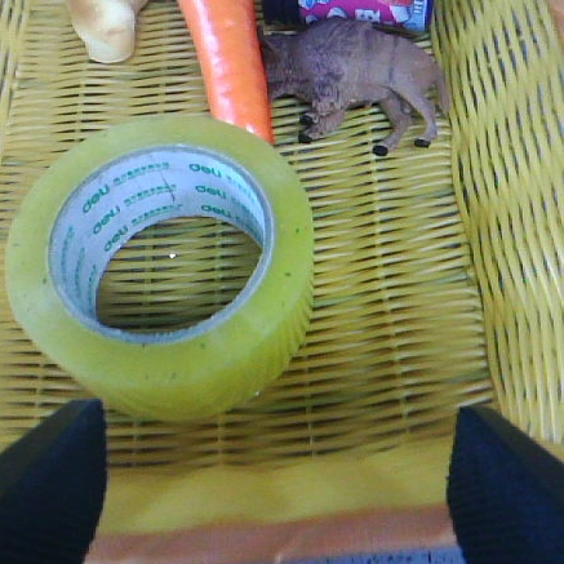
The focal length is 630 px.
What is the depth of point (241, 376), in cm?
21.8
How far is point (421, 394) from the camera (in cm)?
23.5
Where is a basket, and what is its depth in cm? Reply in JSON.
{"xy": [487, 258], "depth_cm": 25.2}
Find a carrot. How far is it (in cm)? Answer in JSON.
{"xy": [221, 25], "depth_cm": 28.4}
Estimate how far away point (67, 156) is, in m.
0.250
